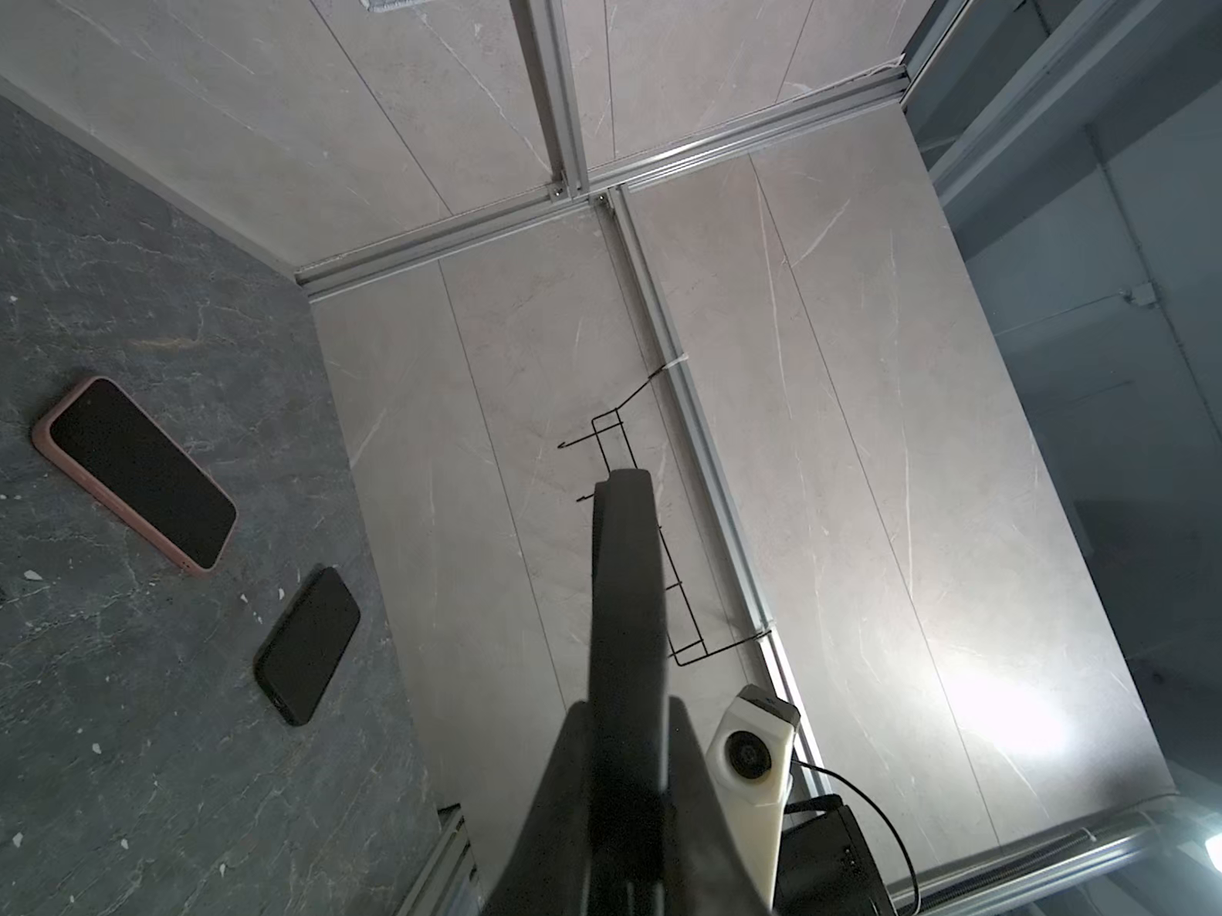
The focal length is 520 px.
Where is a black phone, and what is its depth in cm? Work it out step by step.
Pixel: (306, 647)
Edge pixels: (274, 705), (340, 576)
Apparent span = sqrt((340 - 274)^2 + (705 - 576)^2) = 145 px
Actual span ≈ 14.6 cm
Depth = focal length * actual span / apparent span = 520 * 14.6 / 145 = 52.4 cm
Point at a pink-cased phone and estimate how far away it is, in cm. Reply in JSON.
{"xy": [132, 472], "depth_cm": 38.1}
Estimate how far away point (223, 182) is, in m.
0.57
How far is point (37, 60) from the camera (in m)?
0.40
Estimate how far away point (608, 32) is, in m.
0.56
